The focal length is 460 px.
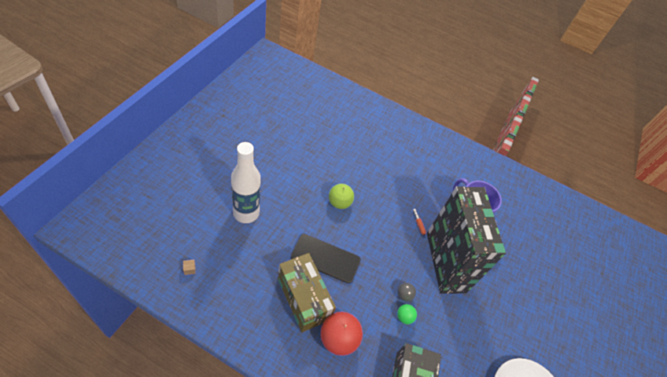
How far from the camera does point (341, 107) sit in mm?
1305

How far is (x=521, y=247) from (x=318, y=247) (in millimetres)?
500

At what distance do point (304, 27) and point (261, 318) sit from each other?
1.376m

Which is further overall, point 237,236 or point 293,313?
point 237,236

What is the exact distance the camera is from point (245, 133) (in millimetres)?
1199

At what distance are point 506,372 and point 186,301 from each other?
66.1cm

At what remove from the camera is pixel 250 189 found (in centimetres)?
94.1

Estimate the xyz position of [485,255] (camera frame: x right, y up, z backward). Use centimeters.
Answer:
(28.8, -12.7, -86.7)

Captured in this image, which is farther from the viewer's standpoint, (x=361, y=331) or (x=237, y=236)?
(x=237, y=236)

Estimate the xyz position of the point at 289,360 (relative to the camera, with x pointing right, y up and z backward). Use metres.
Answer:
(-0.086, -0.334, -0.886)

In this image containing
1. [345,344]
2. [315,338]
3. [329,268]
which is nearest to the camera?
[345,344]

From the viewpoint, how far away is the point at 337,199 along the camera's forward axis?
106.5 centimetres

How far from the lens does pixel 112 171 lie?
1.072m

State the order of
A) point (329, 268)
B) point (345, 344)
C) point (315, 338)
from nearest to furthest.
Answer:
point (345, 344), point (315, 338), point (329, 268)

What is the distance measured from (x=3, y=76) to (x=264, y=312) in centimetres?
122.5

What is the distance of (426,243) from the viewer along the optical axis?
42.72 inches

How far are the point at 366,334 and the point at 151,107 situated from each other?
0.728m

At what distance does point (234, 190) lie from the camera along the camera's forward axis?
95.6 cm

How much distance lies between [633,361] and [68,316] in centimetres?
161.4

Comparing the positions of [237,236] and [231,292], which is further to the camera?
[237,236]

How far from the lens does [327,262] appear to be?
1.009 meters

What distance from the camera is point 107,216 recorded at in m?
1.005

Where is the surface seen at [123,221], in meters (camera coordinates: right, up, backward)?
(-0.462, -0.072, -1.004)
